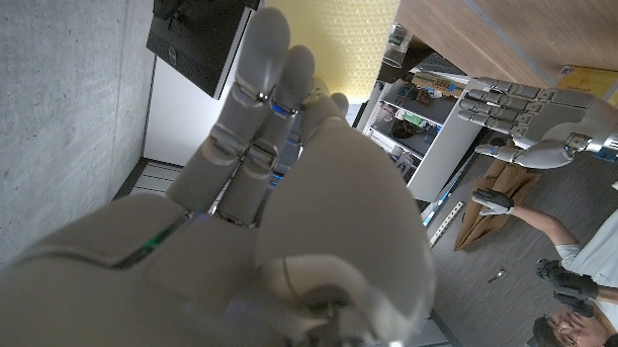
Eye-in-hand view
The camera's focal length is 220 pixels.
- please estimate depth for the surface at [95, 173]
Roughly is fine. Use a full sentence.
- The estimated depth of the surface at [95, 173] from the camera is 126 cm.
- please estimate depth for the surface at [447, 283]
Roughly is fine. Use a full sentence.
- The estimated depth of the surface at [447, 283] from the camera is 194 cm.
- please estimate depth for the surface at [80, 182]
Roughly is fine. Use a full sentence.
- The estimated depth of the surface at [80, 182] from the camera is 111 cm.
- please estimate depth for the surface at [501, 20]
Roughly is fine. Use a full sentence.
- The estimated depth of the surface at [501, 20] from the camera is 44 cm.
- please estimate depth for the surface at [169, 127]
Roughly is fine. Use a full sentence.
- The estimated depth of the surface at [169, 127] from the camera is 219 cm.
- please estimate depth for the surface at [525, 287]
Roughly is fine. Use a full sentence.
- The estimated depth of the surface at [525, 287] from the camera is 154 cm.
